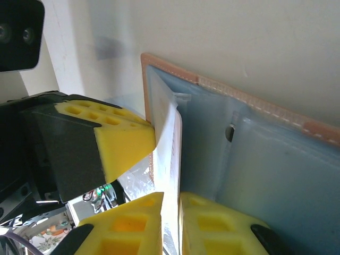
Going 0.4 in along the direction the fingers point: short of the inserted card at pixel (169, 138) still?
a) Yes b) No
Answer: a)
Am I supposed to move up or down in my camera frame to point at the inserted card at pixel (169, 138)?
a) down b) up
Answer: b)
